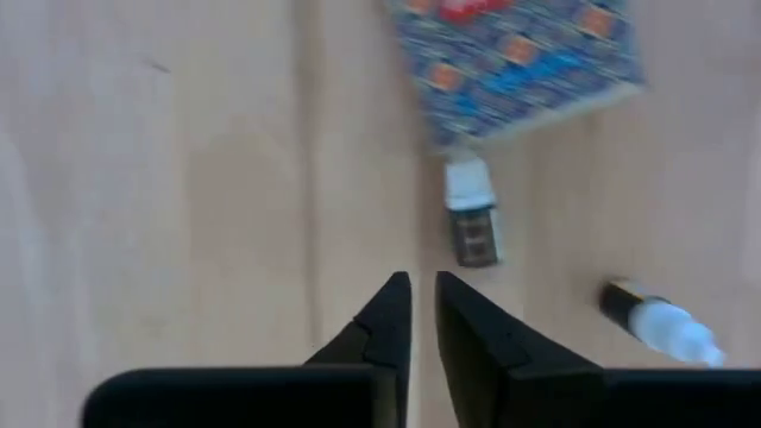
Query: To move the view from the small white-capped bottle at 656,321 over to the white cap at 469,183, should the frame pan right or left?
Result: left
Query: If the photo is trimmed a little at a time from the bottom, which of the small white-capped bottle at 656,321 or the white cap at 469,183 gets cut off first?
Result: the small white-capped bottle
Query: Which of the small white-capped bottle at 656,321 or the white cap at 469,183 leaves more empty space between itself and the top of the image?
Result: the small white-capped bottle
Query: Were the small white-capped bottle at 656,321 swapped with the white cap at 469,183, would the small white-capped bottle at 656,321 move toward the right side of the frame?
Result: no
